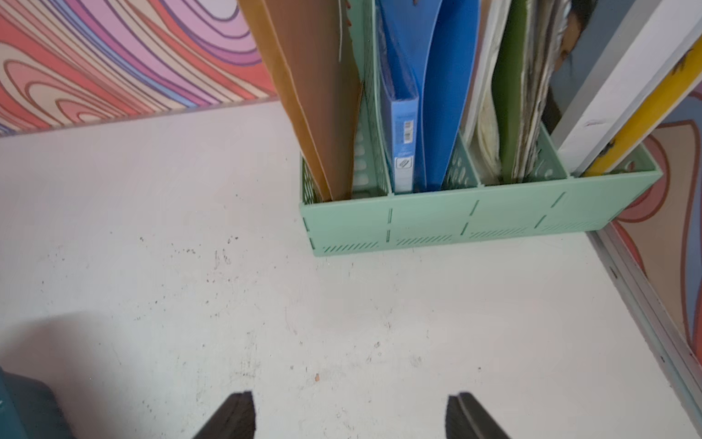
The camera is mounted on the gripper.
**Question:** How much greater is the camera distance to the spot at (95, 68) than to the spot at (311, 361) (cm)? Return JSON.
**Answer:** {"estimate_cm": 18.0}

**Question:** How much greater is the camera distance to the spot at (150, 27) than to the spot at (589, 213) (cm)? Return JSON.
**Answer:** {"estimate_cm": 13.1}

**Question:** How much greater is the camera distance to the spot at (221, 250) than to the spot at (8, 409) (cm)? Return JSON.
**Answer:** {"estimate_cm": 13.5}

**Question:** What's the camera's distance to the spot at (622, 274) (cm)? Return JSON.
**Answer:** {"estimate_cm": 32.9}

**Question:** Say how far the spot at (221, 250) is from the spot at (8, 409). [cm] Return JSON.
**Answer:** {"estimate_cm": 19.8}

